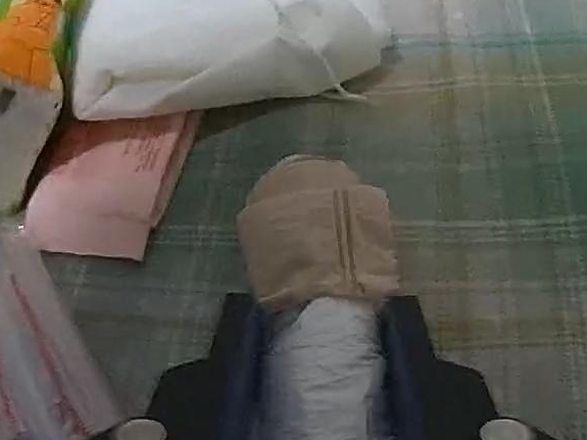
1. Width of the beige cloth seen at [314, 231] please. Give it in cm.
roughly 3.2 cm
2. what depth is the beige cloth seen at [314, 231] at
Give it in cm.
roughly 12.4 cm
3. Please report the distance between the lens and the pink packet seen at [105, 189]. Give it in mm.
roughly 161 mm
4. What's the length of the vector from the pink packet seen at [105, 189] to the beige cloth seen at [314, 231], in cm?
roughly 6.7 cm
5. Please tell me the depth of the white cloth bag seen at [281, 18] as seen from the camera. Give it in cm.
roughly 16.5 cm
